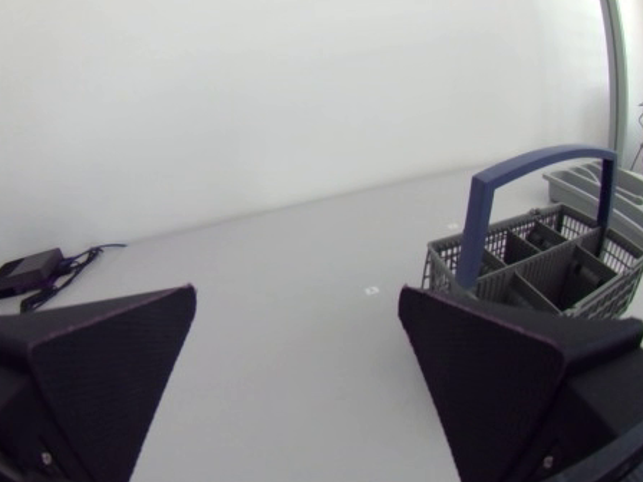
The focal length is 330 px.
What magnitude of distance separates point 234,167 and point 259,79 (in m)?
0.207

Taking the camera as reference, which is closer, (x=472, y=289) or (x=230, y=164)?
(x=472, y=289)

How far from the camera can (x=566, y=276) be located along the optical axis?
279mm

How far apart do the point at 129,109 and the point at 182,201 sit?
0.253m

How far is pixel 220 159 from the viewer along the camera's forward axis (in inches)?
27.28

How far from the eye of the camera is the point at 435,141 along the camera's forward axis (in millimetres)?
797

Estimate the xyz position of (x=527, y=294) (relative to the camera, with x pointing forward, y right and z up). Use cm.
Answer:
(24.2, 18.1, -4.9)

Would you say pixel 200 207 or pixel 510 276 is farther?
pixel 200 207

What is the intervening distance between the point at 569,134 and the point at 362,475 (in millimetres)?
1268

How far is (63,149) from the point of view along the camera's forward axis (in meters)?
0.576

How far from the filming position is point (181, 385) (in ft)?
1.080

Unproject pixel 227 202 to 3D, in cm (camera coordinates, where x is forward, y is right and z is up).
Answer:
(74.0, -22.1, 8.9)

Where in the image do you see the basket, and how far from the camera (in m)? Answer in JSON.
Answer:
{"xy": [541, 268], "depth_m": 0.262}

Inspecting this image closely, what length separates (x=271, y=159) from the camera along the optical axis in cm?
72.1

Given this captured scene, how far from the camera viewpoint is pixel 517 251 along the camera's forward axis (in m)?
0.307

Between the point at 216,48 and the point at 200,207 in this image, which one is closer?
the point at 216,48

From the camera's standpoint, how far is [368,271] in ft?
1.609

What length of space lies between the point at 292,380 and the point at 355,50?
2.223 ft
